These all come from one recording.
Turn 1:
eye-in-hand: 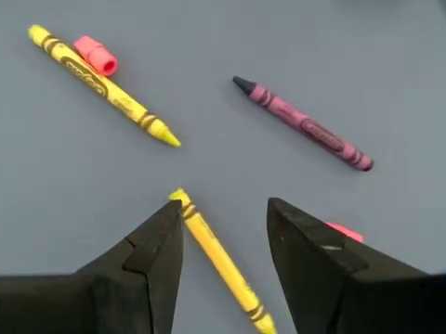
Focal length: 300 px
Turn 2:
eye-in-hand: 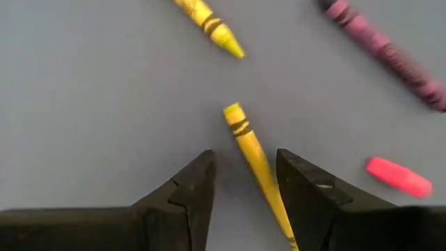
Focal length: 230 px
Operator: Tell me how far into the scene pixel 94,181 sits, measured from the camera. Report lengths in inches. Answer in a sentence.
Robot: From the viewpoint of this photo, pixel 94,181 is 4.4 inches away.
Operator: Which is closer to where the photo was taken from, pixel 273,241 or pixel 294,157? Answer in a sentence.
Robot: Of pixel 273,241 and pixel 294,157, the camera is closer to pixel 294,157.
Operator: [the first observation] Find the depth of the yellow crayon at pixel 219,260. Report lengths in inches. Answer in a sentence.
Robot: The yellow crayon at pixel 219,260 appears at a camera distance of 6.0 inches.
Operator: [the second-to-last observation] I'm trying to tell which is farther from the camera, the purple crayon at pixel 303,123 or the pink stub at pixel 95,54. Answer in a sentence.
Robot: When the purple crayon at pixel 303,123 and the pink stub at pixel 95,54 are compared by camera distance, the farther is the purple crayon.
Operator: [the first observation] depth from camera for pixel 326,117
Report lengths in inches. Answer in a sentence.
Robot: The distance between the lens and pixel 326,117 is 7.6 inches.
